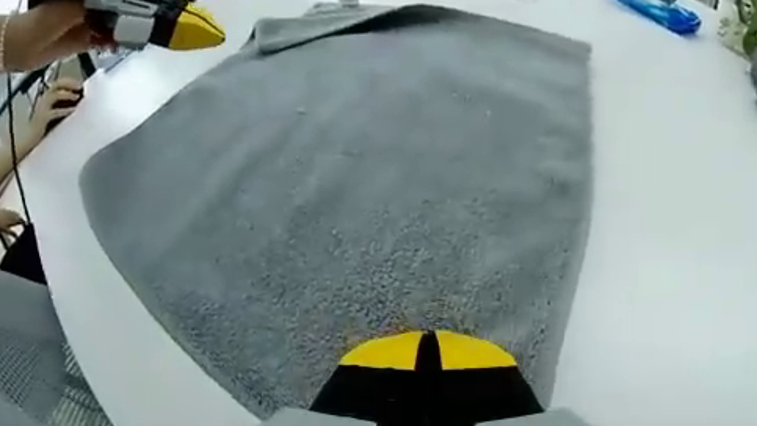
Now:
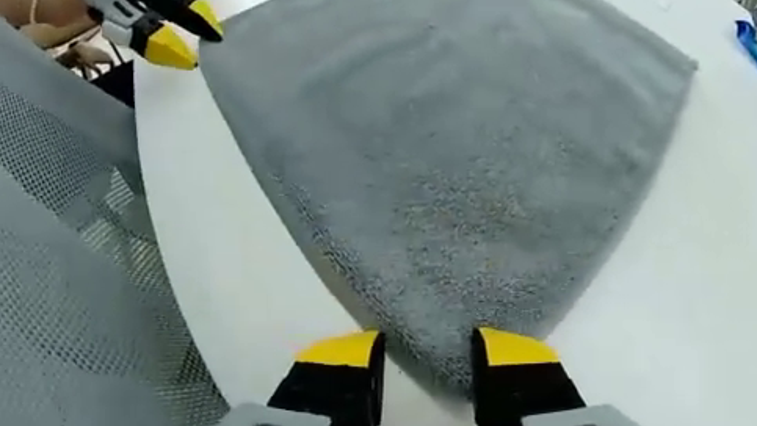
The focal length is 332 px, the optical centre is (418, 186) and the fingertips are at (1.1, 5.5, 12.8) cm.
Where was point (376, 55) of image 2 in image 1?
[251, 167]
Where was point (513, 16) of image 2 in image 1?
[383, 69]
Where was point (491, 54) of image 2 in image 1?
[372, 120]
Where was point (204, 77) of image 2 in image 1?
[96, 237]
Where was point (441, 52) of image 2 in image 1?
[319, 138]
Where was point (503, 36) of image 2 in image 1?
[380, 95]
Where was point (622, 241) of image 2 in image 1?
[582, 270]
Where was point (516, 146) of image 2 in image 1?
[431, 223]
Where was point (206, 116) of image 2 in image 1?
[110, 280]
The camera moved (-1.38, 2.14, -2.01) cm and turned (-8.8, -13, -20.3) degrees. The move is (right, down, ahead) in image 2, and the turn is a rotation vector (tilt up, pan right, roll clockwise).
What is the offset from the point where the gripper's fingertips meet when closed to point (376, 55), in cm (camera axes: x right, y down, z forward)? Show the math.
Match in image 1: (251, 167)
Lens distortion: too large to triangulate
Depth ~ 21.3 cm
Right of the camera ~ -2.8 cm
Down from the camera ~ -8.9 cm
From the fingertips = (right, down, depth) - fingertips = (-2.8, -8.9, 21.3) - (1.1, 5.5, 12.8) = (-3.9, -14.4, 8.5) cm
Between the fingers? no
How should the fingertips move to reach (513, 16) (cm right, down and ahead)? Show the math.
Match in image 1: (383, 69)
Lens distortion: too large to triangulate
Depth ~ 24.9 cm
Right of the camera ~ 8.1 cm
Down from the camera ~ -14.5 cm
From the fingertips = (right, down, depth) - fingertips = (8.1, -14.5, 24.9) - (1.1, 5.5, 12.8) = (7.0, -20.0, 12.1) cm
Between the fingers? no
